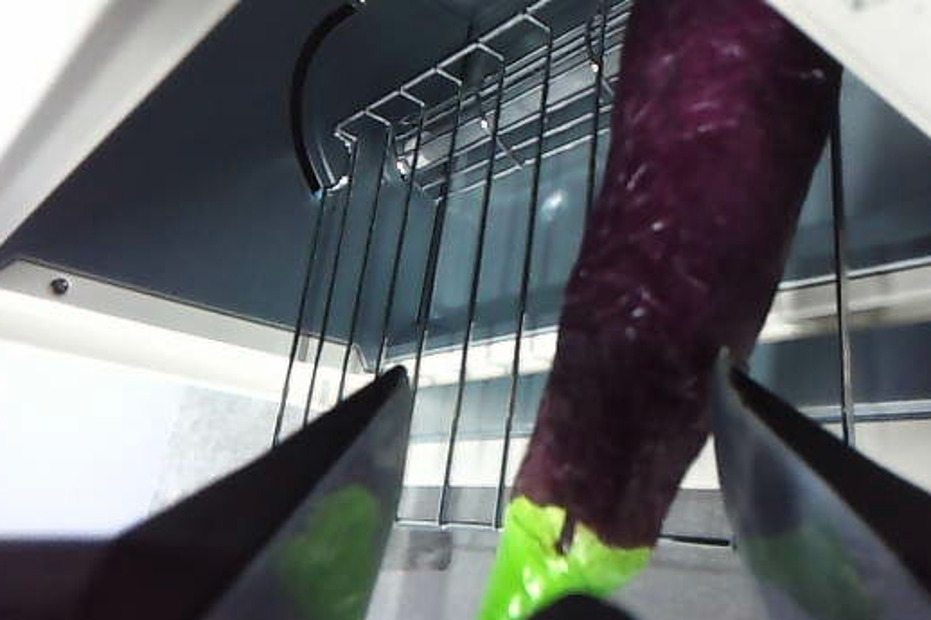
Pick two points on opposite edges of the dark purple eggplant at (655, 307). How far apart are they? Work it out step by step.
Physical span ≈ 3.3 cm
Edges: (567, 286), (757, 332)
Span in pixels = √((757 − 567)² + (332 − 286)²) = 195 px
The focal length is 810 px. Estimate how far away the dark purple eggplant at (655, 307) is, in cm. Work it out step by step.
Depth = focal length × physical span ÷ span in pixels = 810 × 3.3 ÷ 195 = 13.7 cm
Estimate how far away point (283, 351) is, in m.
0.318
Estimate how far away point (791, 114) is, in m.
0.132
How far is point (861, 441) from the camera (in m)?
0.209
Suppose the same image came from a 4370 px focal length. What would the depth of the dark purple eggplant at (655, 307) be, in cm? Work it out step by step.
Depth = focal length × physical span ÷ span in pixels = 4370 × 3.3 ÷ 195 = 74.0 cm
